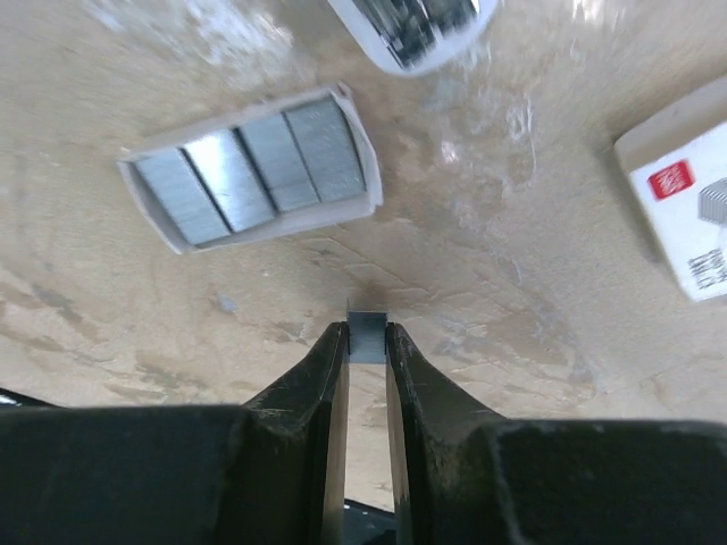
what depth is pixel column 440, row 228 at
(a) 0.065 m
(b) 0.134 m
b
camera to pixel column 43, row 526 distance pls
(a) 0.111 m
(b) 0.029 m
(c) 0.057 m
b
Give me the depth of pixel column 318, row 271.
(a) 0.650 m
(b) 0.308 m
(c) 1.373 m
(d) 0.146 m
d
